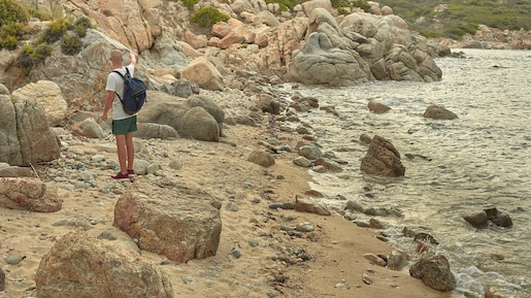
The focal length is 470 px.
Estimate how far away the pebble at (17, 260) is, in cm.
585.2
